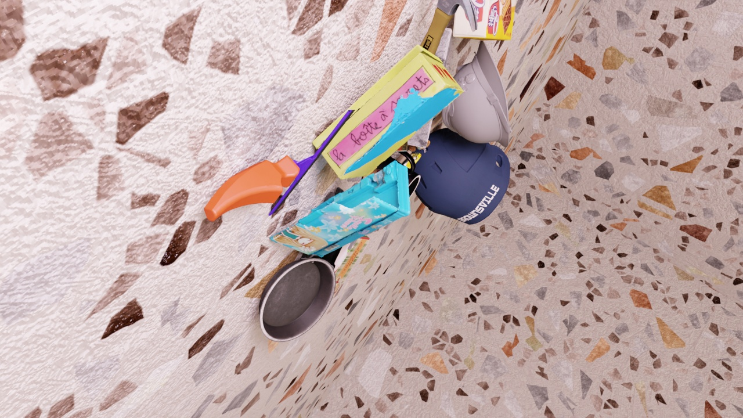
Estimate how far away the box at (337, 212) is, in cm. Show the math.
Endpoints: (276, 242), (407, 168)
Real span: about 24.9 cm
Span in pixels = sqrt((407 - 276)^2 + (242 - 168)^2) = 150 px
Focal length: about 530 px
Distance from the camera = focal length * real span / span in pixels = 530 * 24.9 / 150 = 88.0 cm
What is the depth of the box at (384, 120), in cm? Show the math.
Endpoints: (330, 166), (443, 63)
Real span: about 23.8 cm
Span in pixels = sqrt((443 - 330)^2 + (166 - 63)^2) = 153 px
Distance from the camera = focal length * real span / span in pixels = 530 * 23.8 / 153 = 82.4 cm
